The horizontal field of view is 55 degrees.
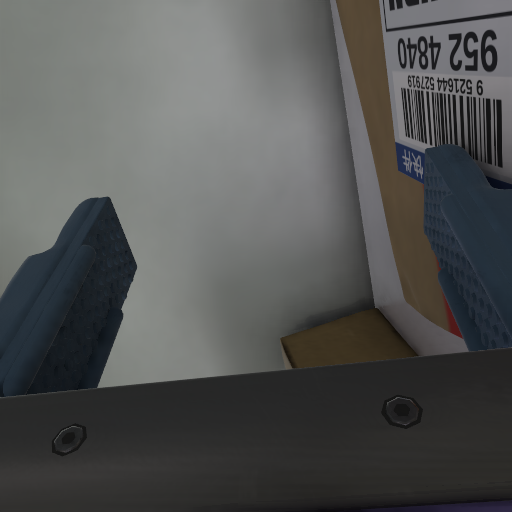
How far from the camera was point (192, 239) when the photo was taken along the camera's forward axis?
0.444m

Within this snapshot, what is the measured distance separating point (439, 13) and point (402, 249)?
98 mm

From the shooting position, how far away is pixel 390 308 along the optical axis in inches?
16.85

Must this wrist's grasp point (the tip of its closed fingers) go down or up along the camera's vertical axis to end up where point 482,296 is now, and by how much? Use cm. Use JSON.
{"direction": "down", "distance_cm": 2.2}

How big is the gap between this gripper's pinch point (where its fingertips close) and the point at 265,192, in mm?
290

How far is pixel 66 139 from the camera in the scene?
0.397 m

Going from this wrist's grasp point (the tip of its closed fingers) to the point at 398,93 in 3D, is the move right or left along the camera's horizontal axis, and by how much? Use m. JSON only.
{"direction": "right", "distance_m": 0.045}

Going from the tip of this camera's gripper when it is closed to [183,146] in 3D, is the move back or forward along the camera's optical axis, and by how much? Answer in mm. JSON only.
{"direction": "forward", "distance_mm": 261}

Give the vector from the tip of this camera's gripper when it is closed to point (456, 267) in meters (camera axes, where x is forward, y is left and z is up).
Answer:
(-0.032, -0.046, -0.016)

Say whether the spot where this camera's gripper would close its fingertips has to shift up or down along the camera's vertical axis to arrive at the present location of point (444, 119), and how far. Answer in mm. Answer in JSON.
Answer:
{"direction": "up", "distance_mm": 26}

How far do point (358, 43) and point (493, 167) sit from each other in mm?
92

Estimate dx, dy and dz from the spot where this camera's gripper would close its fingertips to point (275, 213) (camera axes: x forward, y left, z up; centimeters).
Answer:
(29.6, -1.4, 2.5)

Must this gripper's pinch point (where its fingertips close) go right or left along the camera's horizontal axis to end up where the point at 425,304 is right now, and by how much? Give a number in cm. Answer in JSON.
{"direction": "right", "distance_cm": 6.4}

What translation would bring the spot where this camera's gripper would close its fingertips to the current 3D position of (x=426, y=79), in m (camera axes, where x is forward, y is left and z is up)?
(-0.006, -0.047, 0.039)

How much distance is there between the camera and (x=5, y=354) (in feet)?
0.321

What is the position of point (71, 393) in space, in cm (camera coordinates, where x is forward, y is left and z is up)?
(7.2, 2.7, -2.0)

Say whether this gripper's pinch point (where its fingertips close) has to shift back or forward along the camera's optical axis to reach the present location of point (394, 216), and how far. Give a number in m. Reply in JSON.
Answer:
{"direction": "forward", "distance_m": 0.052}

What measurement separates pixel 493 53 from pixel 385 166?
0.288ft

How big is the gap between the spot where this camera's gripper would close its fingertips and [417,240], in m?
0.068

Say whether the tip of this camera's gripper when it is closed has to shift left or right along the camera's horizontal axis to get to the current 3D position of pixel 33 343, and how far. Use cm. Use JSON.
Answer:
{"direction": "left", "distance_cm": 4.9}
